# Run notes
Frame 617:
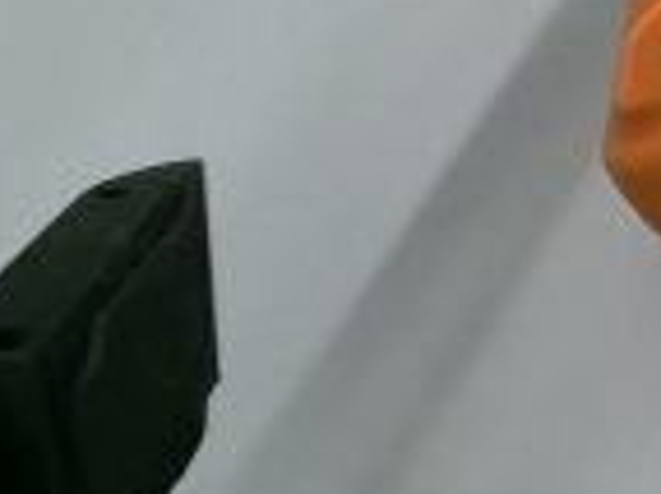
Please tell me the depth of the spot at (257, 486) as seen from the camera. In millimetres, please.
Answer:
250
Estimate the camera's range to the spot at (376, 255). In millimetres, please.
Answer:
270
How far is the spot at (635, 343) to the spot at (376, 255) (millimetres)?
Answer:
72
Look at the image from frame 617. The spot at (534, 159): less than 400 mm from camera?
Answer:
yes
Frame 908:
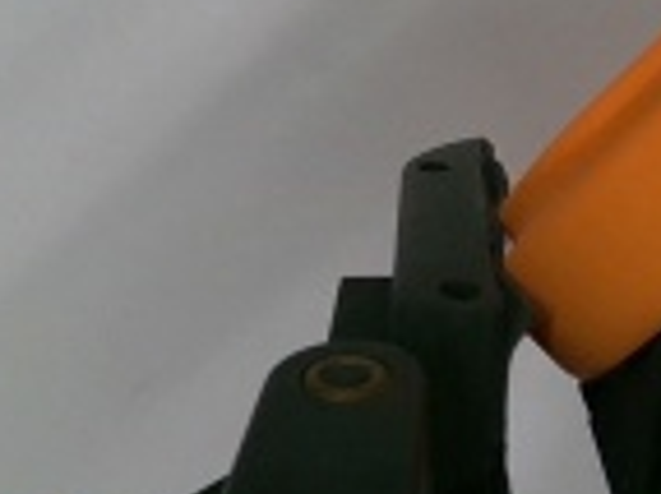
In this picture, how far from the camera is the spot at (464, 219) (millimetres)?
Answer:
98
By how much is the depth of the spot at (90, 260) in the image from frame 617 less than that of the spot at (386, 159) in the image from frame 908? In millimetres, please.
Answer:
135
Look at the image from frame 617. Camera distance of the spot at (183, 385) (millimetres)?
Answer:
98
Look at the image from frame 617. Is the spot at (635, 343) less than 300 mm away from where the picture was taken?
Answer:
yes
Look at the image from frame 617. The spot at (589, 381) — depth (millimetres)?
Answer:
249
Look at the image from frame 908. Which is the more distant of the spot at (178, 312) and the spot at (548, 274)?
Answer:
spot at (178, 312)
